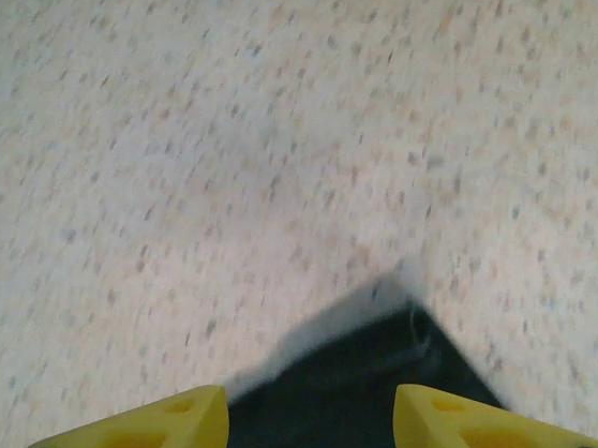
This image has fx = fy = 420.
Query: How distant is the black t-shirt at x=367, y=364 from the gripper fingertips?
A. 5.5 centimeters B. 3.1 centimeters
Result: A
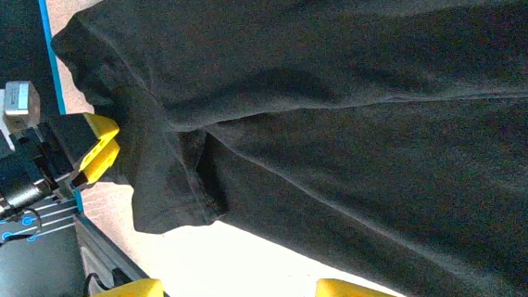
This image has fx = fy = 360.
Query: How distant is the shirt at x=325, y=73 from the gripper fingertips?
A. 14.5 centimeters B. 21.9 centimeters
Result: A
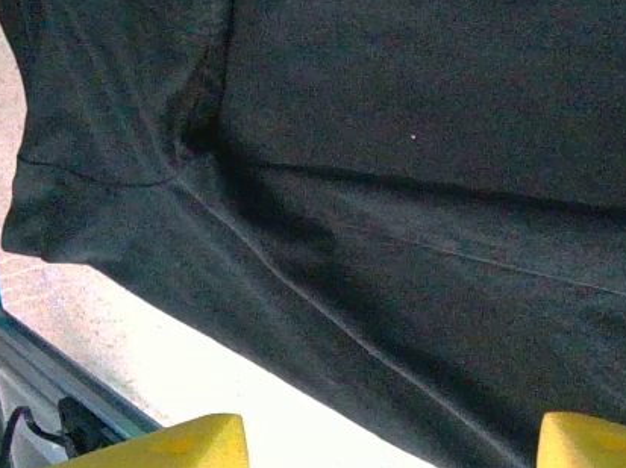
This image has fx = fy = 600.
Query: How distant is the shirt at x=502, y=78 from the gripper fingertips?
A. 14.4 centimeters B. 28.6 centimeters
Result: A
